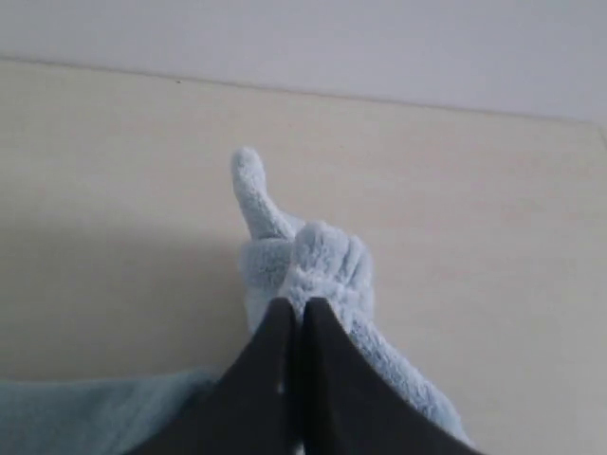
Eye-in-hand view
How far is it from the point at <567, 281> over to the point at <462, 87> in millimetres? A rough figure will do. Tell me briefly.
Somewhere around 158mm.
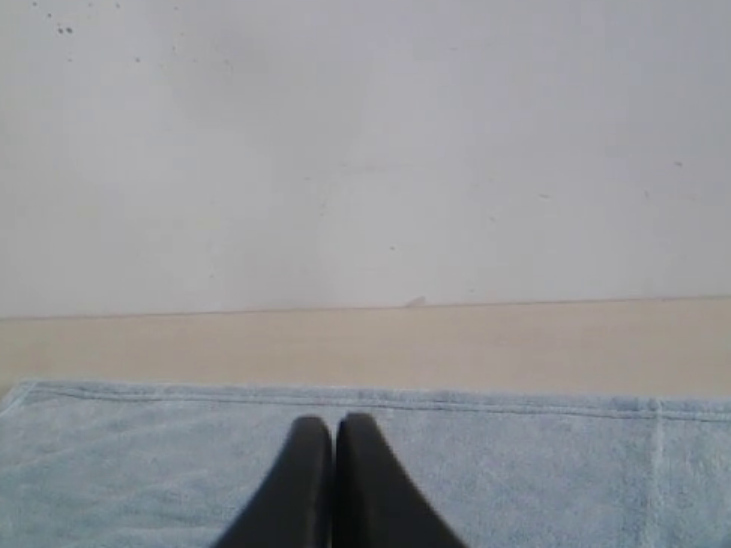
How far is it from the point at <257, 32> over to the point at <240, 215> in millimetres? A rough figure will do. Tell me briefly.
Somewhere around 183mm.
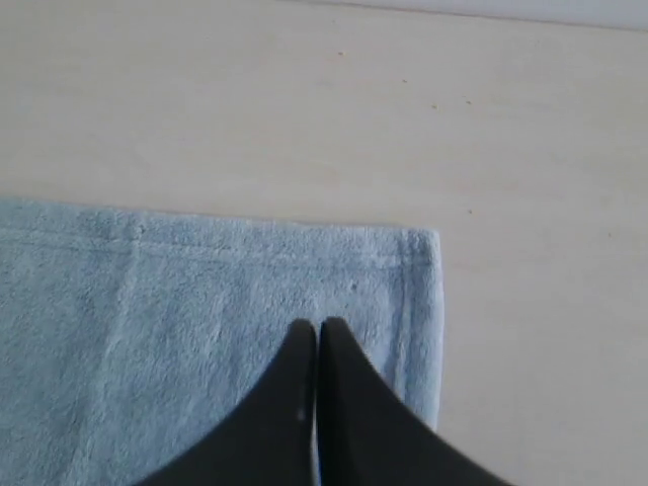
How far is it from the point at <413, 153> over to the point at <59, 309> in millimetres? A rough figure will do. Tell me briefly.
Somewhere around 195mm.
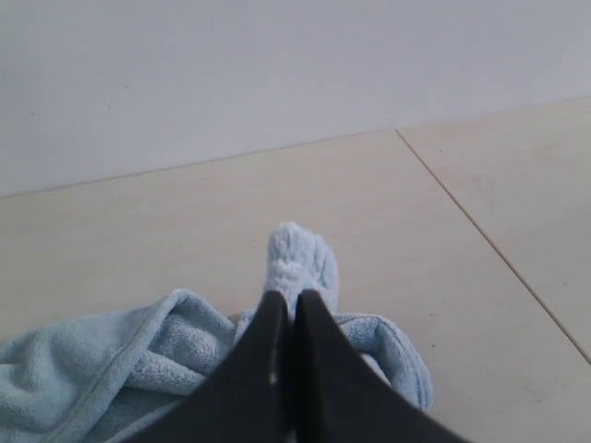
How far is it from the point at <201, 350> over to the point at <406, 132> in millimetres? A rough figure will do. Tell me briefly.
Somewhere around 443mm.
